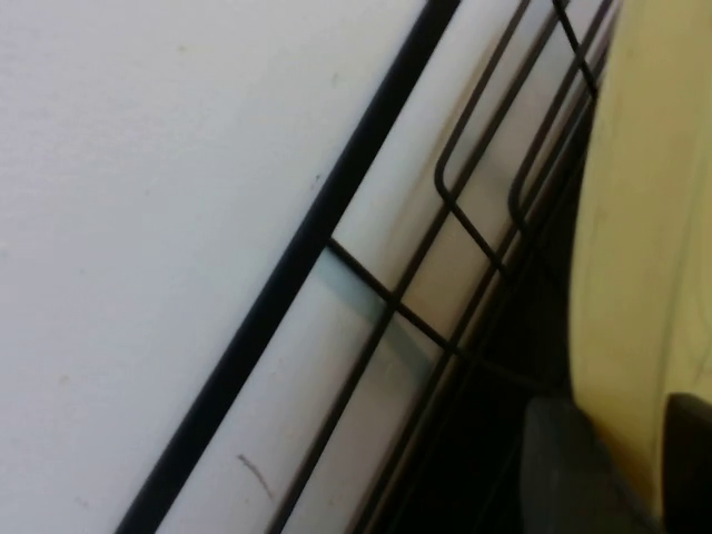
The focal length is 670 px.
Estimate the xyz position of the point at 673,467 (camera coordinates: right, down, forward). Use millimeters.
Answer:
(50, 31, 109)

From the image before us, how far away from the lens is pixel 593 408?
0.108 m

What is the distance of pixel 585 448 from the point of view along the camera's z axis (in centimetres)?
9.3

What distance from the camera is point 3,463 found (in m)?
0.184

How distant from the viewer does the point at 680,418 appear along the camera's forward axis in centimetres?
10.7

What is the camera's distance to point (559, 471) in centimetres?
8.8

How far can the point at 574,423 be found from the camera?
0.331 feet

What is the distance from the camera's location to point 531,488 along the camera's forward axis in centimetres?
10.7

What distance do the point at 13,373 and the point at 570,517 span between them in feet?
0.503

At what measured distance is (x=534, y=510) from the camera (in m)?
0.103

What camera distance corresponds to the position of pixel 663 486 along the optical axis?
111 mm

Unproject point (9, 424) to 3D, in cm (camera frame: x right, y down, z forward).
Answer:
(-9.3, 4.0, 18.2)

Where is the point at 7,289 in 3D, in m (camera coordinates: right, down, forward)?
(-0.089, 0.004, 0.172)
